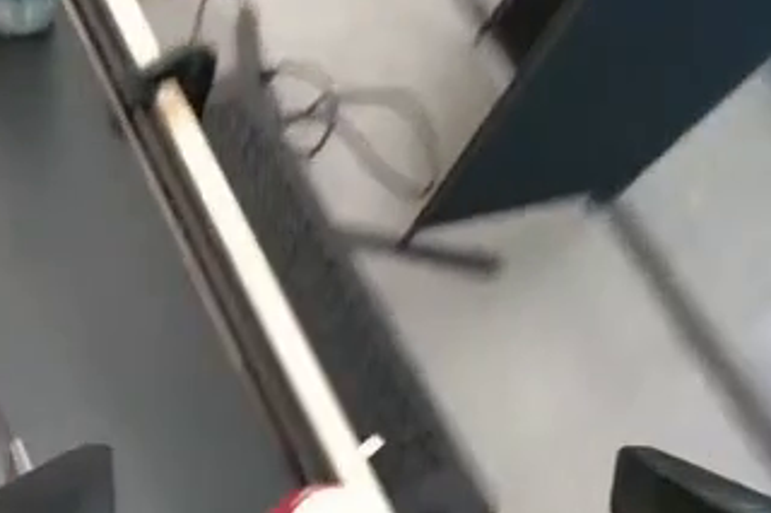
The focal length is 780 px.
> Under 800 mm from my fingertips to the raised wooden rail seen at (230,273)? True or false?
True
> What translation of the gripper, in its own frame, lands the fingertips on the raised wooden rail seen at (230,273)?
Left: 52 mm, then down: 80 mm, then forward: 397 mm
